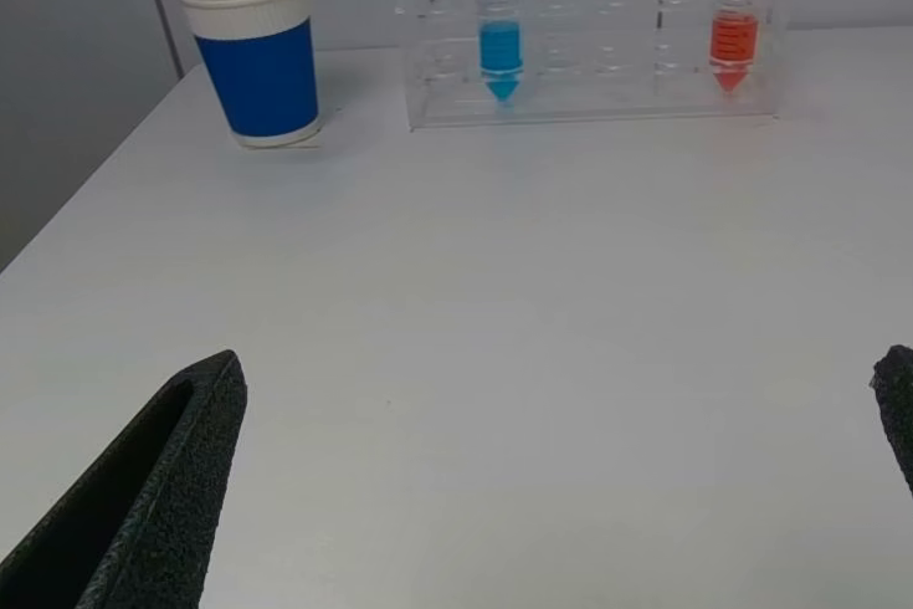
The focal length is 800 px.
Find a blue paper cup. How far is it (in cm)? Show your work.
Location: (246, 6)
Edge pixels: (204, 62), (311, 52)
Span in the image = √((311 - 204)² + (62 - 52)²) = 107 px
Real span ≈ 6.5 cm
Depth = focal length · real span / span in the image = 800 · 6.5 / 107 = 48.6 cm
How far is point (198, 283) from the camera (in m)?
0.401
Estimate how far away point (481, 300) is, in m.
0.373
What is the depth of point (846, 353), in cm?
32.6
